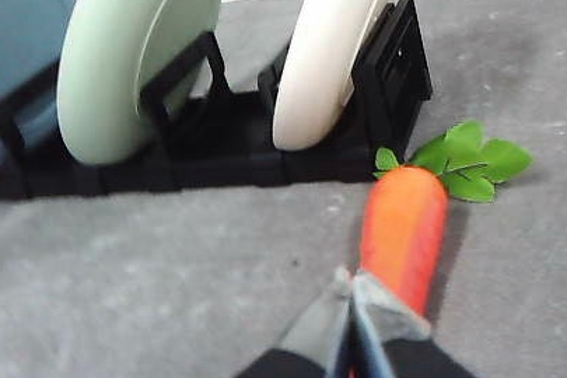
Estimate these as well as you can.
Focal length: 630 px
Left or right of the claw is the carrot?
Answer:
Right
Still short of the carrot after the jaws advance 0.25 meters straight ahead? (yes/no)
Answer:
No
